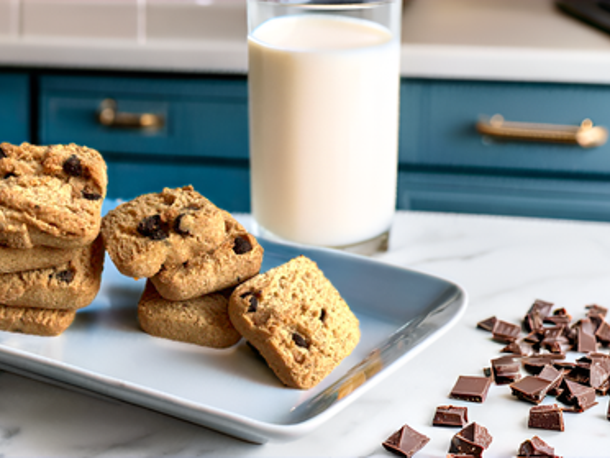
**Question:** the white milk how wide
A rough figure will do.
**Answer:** The white milk measures 82 millimeters across.

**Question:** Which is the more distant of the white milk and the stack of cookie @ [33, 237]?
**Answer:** In this photo, of the white milk and the stack of cookie @ [33, 237], the more distant one is the white milk.

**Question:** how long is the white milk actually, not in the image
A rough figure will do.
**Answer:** The physical length of the white milk comes to roughly 128 millimeters.

